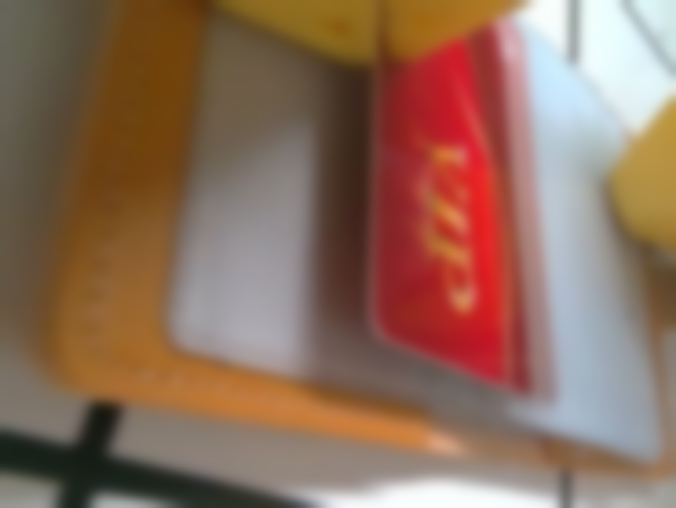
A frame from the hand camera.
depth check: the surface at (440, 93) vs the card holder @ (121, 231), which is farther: the surface at (440, 93)
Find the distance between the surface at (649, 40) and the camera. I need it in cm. 24.3 cm
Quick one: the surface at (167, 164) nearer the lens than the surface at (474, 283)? yep
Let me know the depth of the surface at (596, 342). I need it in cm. 13.2 cm
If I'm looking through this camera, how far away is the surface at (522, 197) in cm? 12.2 cm
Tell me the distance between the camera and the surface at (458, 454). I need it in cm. 10.9 cm
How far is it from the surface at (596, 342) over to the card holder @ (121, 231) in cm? 10.3 cm
